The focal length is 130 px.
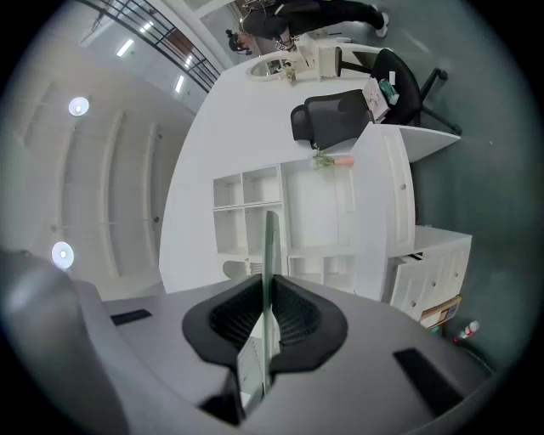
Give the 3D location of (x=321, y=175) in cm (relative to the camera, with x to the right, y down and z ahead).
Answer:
(44.7, -35.8, 108.1)

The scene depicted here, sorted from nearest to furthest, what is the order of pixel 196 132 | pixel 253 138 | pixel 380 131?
pixel 380 131 < pixel 253 138 < pixel 196 132

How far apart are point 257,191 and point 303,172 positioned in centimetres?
48.6

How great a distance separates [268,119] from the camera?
1.157m

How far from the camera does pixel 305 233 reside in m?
1.145

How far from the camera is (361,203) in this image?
704 mm

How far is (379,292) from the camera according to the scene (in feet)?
1.483

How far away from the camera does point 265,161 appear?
1.187 meters

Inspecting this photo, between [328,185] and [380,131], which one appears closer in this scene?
[380,131]

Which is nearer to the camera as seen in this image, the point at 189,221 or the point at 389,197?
the point at 389,197

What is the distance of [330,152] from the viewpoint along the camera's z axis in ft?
3.235

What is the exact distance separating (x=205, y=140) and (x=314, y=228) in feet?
5.539

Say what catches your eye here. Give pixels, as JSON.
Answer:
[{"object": "board", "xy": [269, 273]}]

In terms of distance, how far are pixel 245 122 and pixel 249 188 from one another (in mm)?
802

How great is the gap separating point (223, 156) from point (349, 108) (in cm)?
132.3

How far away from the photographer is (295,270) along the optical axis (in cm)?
117.8

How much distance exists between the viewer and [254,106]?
3.926ft

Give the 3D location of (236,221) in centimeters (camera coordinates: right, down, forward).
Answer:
(-37.2, 6.4, 132.8)
